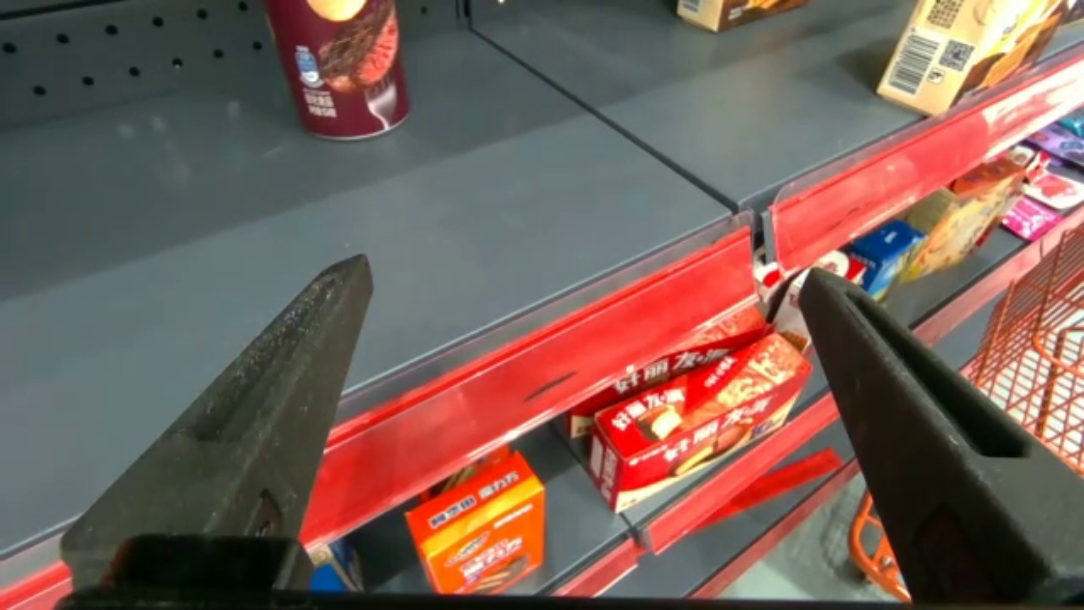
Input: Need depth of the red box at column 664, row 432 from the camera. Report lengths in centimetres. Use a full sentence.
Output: From the viewpoint of this photo, the red box at column 664, row 432 is 53.1cm away.
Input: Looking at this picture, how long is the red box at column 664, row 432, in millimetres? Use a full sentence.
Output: The true length of the red box at column 664, row 432, not its pixel size, is 252mm.
